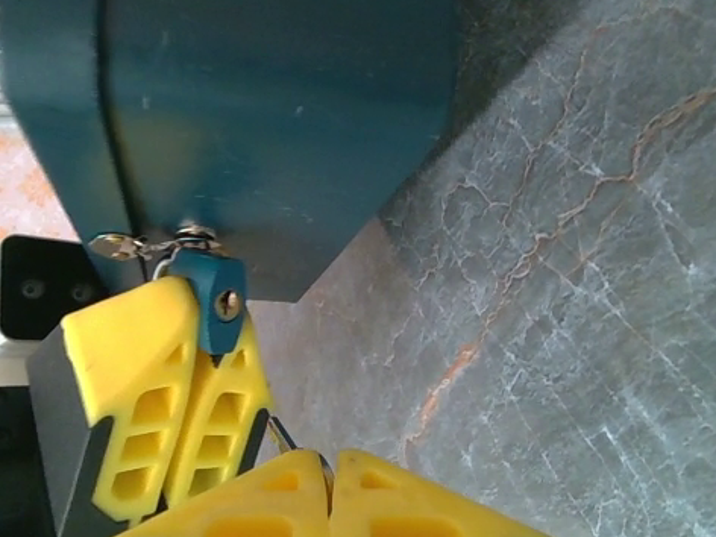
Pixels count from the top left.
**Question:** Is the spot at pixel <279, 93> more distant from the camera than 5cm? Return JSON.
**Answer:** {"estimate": true}

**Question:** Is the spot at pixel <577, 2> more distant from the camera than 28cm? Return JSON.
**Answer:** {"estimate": false}

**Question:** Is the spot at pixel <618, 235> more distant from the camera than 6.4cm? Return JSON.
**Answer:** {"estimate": true}

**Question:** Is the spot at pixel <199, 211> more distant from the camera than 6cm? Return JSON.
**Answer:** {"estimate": true}

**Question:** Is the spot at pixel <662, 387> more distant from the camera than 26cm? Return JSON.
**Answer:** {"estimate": false}

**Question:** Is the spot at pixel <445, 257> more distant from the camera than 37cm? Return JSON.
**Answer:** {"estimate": false}

